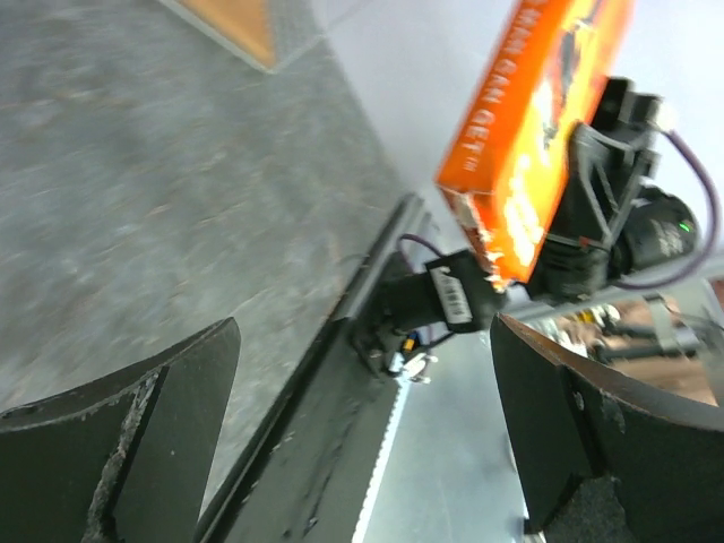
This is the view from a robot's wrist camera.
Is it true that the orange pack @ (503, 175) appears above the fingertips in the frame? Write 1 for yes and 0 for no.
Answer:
1
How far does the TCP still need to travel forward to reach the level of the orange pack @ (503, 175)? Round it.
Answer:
~5 centimeters
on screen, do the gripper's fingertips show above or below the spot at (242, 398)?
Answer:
above
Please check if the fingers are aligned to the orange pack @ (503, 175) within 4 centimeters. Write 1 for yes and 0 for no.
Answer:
0
